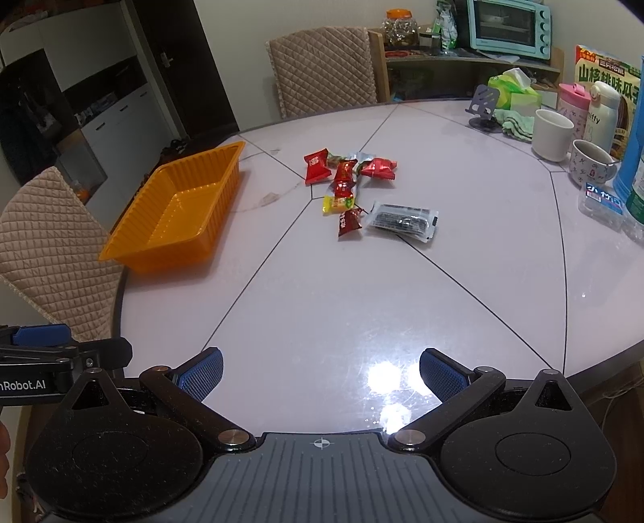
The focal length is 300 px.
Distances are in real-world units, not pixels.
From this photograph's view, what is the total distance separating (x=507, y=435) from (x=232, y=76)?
1.705m

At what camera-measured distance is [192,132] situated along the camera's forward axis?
2.925 metres

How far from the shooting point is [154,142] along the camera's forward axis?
246.6cm

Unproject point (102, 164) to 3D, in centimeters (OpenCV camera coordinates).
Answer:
(-174.1, -89.6, 178.0)

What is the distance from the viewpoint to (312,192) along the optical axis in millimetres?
481

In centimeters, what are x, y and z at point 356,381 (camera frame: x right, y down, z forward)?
(3.2, 9.9, 27.6)

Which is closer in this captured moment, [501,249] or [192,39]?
[501,249]

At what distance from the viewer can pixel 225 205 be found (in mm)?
474

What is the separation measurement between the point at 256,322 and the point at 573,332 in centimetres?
37.0

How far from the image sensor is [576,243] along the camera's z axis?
1.025 ft

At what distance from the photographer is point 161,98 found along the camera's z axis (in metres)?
2.448

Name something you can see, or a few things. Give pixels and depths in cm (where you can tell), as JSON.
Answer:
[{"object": "yellow candy", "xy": [337, 204], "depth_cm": 42.6}, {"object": "black-and-clear pack", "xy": [403, 220]}]

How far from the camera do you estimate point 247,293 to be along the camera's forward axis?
0.371 meters

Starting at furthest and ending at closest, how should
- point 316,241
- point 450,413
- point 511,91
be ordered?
point 511,91
point 316,241
point 450,413

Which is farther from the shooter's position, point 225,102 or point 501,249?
point 225,102

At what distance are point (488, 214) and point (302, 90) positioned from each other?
1.112 meters

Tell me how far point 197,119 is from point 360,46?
2.506m

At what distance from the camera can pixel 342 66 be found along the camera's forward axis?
3.485 feet
